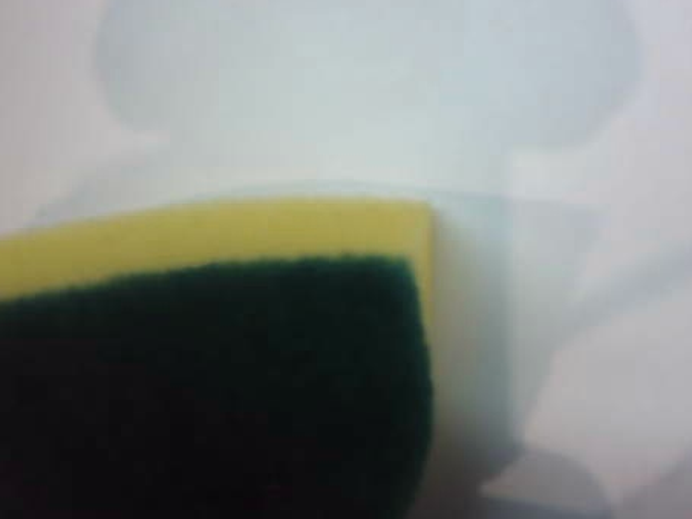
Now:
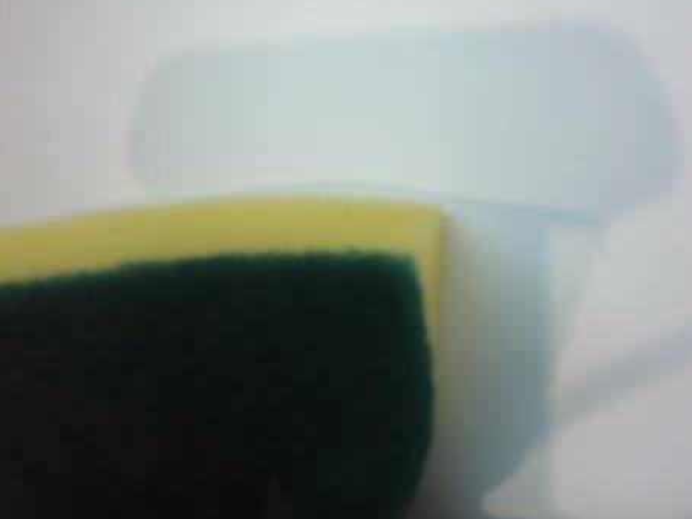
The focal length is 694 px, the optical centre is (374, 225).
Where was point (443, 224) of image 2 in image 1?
moved
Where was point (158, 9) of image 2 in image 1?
out of view
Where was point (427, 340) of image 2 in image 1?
moved
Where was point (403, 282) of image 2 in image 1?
moved
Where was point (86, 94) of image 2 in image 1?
out of view
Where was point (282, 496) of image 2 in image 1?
on the gripper
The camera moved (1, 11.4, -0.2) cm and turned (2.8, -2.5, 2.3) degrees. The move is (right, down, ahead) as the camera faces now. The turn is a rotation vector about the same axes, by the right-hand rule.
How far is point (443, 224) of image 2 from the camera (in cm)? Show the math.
In image 1: it moved, so can't triangulate
Depth by eye ≈ 9.0 cm
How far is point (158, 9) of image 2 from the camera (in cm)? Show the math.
In image 1: out of view, so can't triangulate
Depth by eye ≈ 11.1 cm
